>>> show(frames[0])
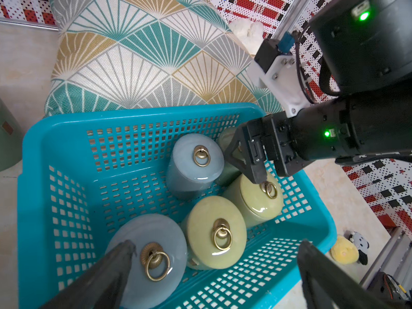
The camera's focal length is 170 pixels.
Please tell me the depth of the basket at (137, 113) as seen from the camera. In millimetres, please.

Approximately 235 mm.

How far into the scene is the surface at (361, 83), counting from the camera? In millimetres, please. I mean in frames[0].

It's about 113 mm away.

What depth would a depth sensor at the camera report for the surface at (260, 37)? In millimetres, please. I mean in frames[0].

Maybe 525 mm.

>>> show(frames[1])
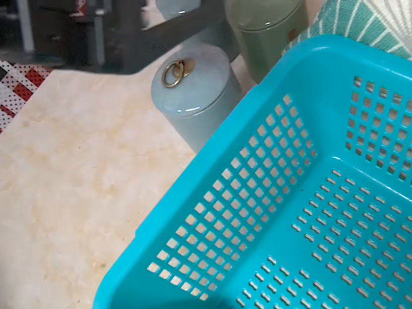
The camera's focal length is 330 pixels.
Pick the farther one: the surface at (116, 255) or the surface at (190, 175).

The surface at (116, 255) lies farther out.

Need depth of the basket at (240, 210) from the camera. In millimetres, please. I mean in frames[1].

Maybe 276 mm.

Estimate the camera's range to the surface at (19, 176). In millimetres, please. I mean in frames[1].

I'd estimate 489 mm.

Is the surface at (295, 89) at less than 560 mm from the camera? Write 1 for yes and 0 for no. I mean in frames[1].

1

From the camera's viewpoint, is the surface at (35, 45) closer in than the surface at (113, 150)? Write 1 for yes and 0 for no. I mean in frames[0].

0

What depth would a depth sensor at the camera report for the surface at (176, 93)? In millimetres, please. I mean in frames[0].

About 264 mm.

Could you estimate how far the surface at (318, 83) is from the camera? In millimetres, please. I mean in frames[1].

273 mm, roughly.

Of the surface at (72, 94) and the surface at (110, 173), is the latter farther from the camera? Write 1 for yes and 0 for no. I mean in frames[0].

1

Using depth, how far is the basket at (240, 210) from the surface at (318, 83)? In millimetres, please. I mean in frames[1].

roughly 116 mm

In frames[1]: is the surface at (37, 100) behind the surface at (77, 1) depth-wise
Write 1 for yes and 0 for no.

1

